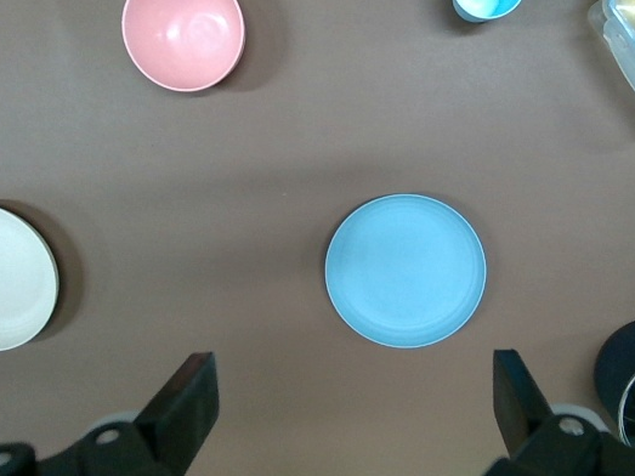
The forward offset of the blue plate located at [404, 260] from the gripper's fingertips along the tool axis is 43.3 centimetres.
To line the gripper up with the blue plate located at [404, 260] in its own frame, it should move 3.7 centimetres right and 8.6 centimetres down.
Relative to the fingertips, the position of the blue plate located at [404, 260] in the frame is higher.
